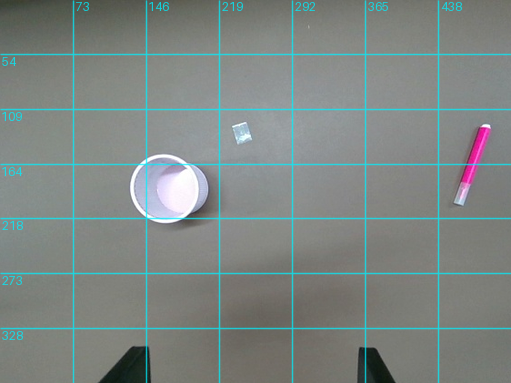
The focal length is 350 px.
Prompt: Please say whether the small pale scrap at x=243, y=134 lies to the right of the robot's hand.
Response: no

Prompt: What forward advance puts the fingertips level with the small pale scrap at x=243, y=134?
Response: about 397 millimetres

